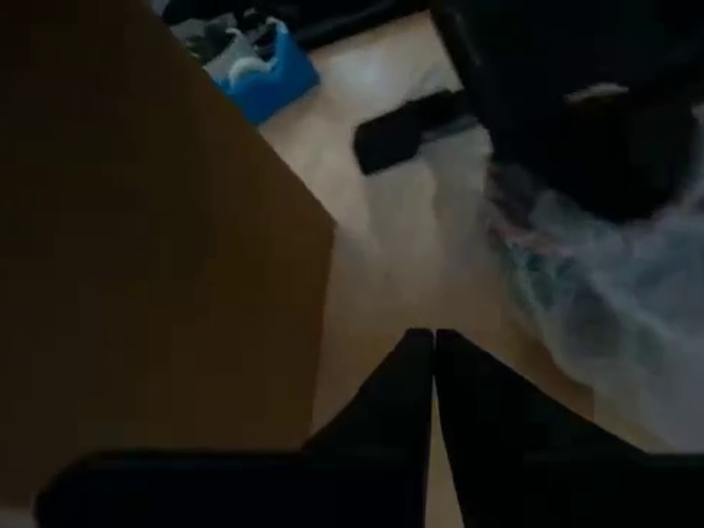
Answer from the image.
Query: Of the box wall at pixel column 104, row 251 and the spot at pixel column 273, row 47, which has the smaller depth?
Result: The box wall at pixel column 104, row 251.
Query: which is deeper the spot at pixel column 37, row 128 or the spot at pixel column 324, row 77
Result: The spot at pixel column 324, row 77.
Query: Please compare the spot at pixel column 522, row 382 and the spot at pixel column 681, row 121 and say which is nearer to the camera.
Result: The spot at pixel column 522, row 382.
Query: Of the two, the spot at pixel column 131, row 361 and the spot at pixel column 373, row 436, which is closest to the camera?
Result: The spot at pixel column 373, row 436.
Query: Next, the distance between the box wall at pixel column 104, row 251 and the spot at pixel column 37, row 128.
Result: 5.4 cm.
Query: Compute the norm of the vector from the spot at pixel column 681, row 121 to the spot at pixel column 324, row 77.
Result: 47.2 cm.
